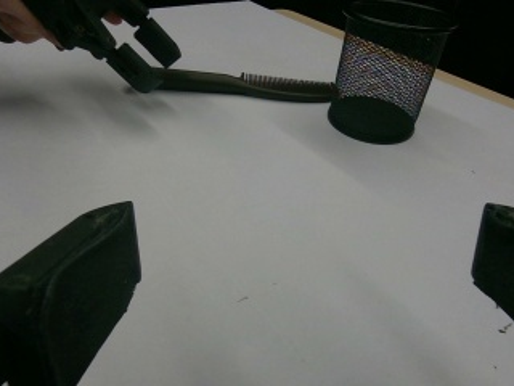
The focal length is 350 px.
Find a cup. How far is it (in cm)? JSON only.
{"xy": [397, 29], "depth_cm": 25.2}
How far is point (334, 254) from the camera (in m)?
0.209
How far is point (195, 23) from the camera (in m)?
0.532
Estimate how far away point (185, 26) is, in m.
0.519
